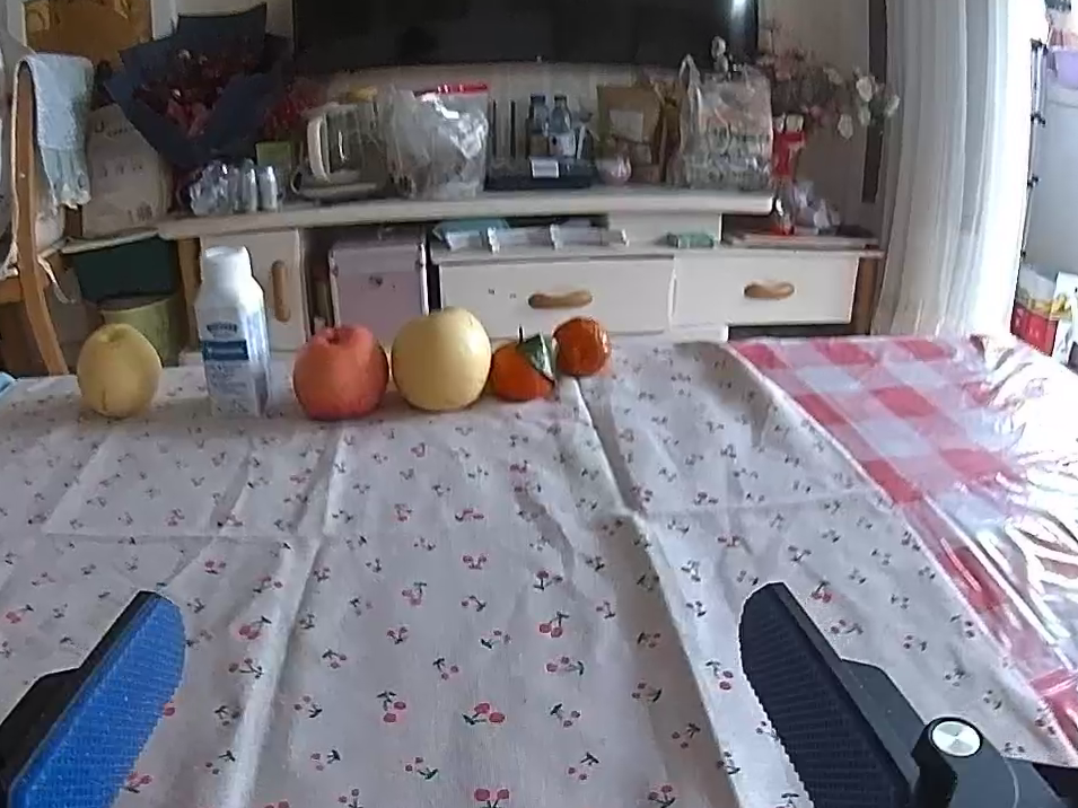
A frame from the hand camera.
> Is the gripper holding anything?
No, the gripper is open and there is nothing between its fingers.
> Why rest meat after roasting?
Resting lets the juices settle, so less is lost when the meat is cut.
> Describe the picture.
An open gripper faces a table with a row of fruit and a white bottle on it, in front of a cluttered white cabinet and a dark screen.
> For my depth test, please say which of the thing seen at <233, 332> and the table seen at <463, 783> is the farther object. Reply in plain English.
the thing seen at <233, 332>
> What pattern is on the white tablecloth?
It has a pattern of small red cherries with dark stems and leaves.
